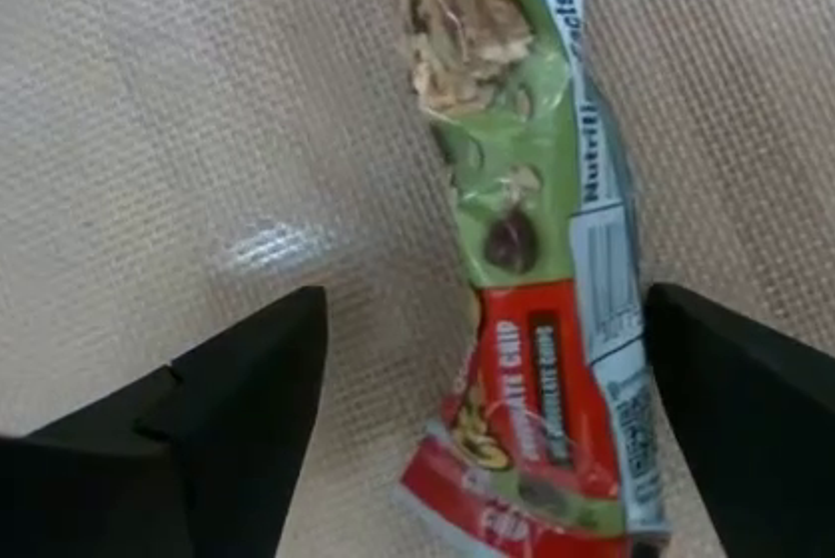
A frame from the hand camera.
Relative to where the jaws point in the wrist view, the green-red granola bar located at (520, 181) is 2.9cm up.
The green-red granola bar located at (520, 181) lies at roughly 8.5cm from the camera.
